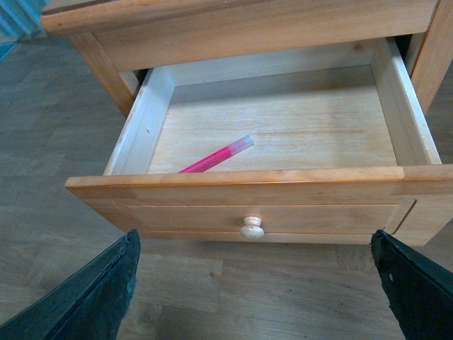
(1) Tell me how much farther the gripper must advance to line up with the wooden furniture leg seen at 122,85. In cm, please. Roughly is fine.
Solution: 34 cm
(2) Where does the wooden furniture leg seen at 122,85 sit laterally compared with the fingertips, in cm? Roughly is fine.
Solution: 16 cm left
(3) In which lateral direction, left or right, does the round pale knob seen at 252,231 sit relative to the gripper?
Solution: Right
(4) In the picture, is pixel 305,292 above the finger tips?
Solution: No
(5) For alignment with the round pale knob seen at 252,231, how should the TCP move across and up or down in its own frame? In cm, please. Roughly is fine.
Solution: 2 cm right / 12 cm down
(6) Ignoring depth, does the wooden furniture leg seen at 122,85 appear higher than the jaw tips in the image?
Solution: Yes
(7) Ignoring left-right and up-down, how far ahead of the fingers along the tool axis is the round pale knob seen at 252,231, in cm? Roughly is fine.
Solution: 14 cm
